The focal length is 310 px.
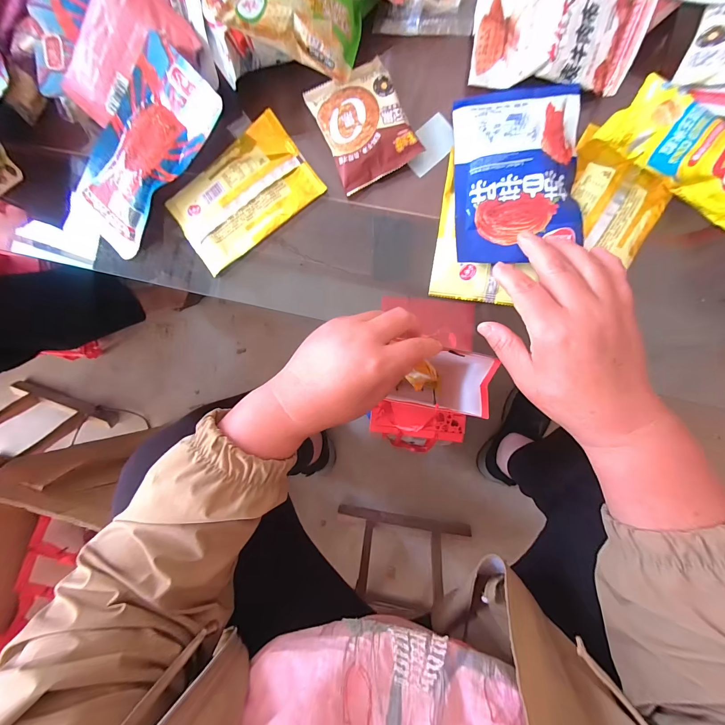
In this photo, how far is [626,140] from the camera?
27.6 centimetres

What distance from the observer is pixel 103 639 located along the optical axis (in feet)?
0.684

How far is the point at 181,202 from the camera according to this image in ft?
1.148

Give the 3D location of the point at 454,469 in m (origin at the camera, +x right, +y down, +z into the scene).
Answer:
(0.233, 0.272, 0.801)

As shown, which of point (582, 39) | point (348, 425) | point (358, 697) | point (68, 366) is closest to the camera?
point (358, 697)

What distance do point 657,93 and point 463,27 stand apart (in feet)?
0.618

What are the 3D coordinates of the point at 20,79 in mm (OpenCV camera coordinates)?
(-377, -312, 347)

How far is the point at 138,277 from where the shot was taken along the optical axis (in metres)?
0.367

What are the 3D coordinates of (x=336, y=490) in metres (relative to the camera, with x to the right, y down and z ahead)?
(-0.068, 0.326, 0.803)

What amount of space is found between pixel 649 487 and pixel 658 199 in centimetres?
27.4

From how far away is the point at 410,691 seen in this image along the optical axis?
22.4 centimetres

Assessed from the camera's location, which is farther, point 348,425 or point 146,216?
point 348,425

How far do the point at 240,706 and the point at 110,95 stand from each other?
1.782 ft

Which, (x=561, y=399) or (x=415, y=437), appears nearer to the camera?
(x=561, y=399)

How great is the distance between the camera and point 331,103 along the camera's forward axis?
319mm

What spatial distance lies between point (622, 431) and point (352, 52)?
411 millimetres

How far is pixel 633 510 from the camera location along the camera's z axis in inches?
9.07

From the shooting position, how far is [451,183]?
32.0 centimetres

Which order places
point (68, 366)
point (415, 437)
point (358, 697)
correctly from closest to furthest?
1. point (358, 697)
2. point (415, 437)
3. point (68, 366)

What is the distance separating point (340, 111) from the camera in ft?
1.042

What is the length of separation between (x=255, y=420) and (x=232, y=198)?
9.58 inches

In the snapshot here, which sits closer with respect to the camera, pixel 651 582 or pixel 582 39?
pixel 651 582

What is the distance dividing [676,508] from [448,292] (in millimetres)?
236
